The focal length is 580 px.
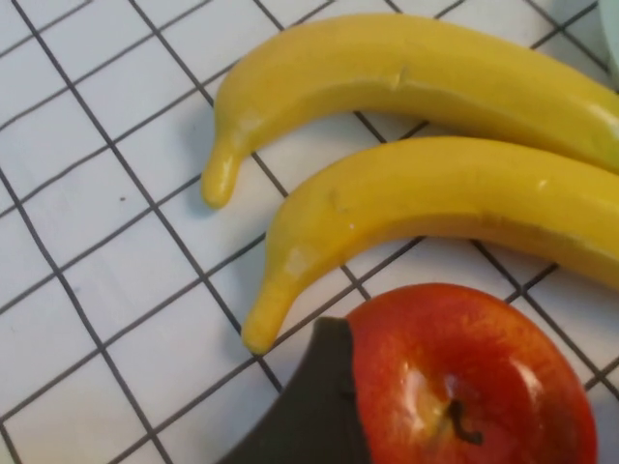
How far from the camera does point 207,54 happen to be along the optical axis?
0.946 feet

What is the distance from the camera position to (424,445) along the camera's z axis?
148 millimetres

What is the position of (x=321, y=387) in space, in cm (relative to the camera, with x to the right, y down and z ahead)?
(0.2, 2.2, 8.8)

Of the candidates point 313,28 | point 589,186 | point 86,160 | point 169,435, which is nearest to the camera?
point 589,186

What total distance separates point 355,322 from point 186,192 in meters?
0.125

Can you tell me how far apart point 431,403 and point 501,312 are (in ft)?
0.106

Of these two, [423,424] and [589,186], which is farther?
[589,186]

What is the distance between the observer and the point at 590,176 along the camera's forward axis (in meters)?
0.204

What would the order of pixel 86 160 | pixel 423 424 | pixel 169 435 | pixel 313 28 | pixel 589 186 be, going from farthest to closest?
pixel 86 160
pixel 313 28
pixel 169 435
pixel 589 186
pixel 423 424

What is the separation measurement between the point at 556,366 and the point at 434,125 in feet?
0.437

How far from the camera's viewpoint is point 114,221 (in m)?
0.262

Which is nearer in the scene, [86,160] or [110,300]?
[110,300]

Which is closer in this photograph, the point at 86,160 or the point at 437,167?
the point at 437,167

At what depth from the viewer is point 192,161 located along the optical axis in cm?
26.8

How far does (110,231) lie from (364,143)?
4.69 inches

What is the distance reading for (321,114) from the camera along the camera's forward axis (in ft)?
0.825

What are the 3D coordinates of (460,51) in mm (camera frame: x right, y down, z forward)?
(60, -73, 226)

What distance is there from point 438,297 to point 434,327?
0.010 metres

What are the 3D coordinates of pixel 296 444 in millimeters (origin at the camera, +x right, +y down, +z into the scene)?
(-1, 26, 74)

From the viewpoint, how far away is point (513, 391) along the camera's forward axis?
15.0 centimetres

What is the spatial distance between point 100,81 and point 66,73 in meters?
0.020

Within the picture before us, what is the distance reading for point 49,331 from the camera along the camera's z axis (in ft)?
0.810

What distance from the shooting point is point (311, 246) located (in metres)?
0.215
